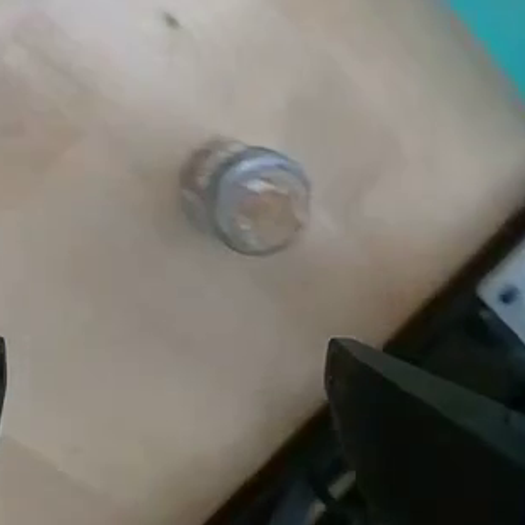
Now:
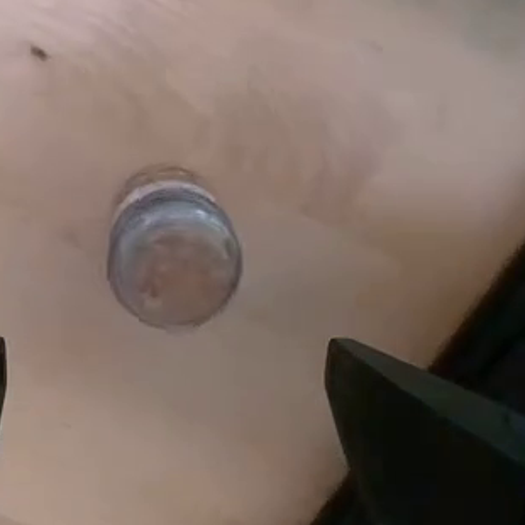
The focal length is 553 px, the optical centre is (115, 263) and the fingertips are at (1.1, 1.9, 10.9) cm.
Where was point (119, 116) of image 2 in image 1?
[216, 89]
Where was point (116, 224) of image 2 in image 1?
[215, 166]
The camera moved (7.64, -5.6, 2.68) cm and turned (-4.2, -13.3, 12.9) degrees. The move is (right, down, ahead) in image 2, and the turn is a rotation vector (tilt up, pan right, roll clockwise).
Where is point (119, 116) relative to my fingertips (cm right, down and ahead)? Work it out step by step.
In image 1: (216, 89)
Lens distortion: small
With the camera's turn undone = (216, 89) rotated by (4.2, 13.3, -12.9) degrees = (309, -5)
Shift in x = 309 - 119 = 190 px
Pixels from centre = 309 - 115 = 194 px
Depth = (focal length * move right - pixels from centre * move ahead) / shift = (553 * 7.64 - 194 * 2.68) / 190 = (4224.92 - 519.92) / 190 = 3705 / 190 = 19.5 cm
Right of the camera = (x - centre x) * depth / focal length = (119 - 115) * 19.5 / 553 = 0.1 cm
Down from the camera = (y - centre y) * depth / focal length = (116 - 263) * 19.5 / 553 = -5.2 cm
From the fingertips = (right, down, depth) - fingertips = (0.1, -5.2, 19.5) - (1.1, 1.9, 10.9) = (-1.0, -7.1, 8.6) cm
Between the fingers? no
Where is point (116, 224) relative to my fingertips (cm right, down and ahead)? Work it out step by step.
In image 1: (215, 166)
Lens distortion: small
With the camera's turn undone = (215, 166) rotated by (4.2, 13.3, -12.9) degrees = (326, 79)
Shift in x = 326 - 116 = 210 px
Pixels from centre = 326 - 115 = 211 px
Depth = (focal length * move right - pixels from centre * move ahead) / shift = (553 * 7.64 - 211 * 2.68) / 210 = (4224.92 - 565.48) / 210 = 3659.44 / 210 = 17.4 cm
Right of the camera = (x - centre x) * depth / focal length = (116 - 115) * 17.4 / 553 = 0.0 cm
Down from the camera = (y - centre y) * depth / focal length = (224 - 263) * 17.4 / 553 = -1.2 cm
From the fingertips = (right, down, depth) - fingertips = (0.0, -1.2, 17.4) - (1.1, 1.9, 10.9) = (-1.1, -3.1, 6.5) cm
Between the fingers? no
